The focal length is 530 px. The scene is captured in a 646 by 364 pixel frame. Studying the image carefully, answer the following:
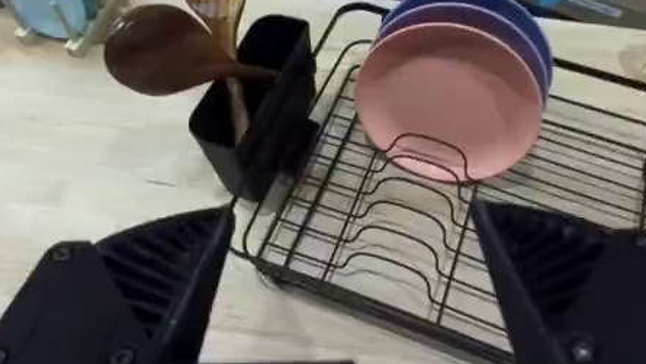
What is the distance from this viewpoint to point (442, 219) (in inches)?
20.85

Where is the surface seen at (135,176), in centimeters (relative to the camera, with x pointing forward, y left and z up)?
(56.4, 19.5, 0.6)

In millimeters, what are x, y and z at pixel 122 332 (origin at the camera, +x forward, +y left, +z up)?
(124, 45, -34)

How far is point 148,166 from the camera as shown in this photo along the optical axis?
57.0 centimetres

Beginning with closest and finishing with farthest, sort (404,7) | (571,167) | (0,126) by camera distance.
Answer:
1. (404,7)
2. (571,167)
3. (0,126)

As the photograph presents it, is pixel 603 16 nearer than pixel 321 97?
No

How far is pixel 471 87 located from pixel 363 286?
210mm

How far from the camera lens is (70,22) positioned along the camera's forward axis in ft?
2.04

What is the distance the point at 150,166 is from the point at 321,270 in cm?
21.7

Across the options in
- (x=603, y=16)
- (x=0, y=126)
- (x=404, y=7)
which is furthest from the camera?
(x=603, y=16)

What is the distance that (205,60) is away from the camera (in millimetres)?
402

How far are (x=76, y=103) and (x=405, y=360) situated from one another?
453mm

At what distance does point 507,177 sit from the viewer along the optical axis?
552 millimetres

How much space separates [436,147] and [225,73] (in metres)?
0.22

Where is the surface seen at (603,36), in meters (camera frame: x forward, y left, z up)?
(0.650, -0.354, 0.184)

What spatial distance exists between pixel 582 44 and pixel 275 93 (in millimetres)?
424

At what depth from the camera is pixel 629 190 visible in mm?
541

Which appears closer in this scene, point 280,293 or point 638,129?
point 280,293

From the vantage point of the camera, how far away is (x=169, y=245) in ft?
0.54

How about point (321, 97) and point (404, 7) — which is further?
point (321, 97)

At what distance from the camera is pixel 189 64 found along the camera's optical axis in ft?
1.27

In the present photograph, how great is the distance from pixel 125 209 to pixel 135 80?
0.21 meters

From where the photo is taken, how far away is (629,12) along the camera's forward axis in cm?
173.3
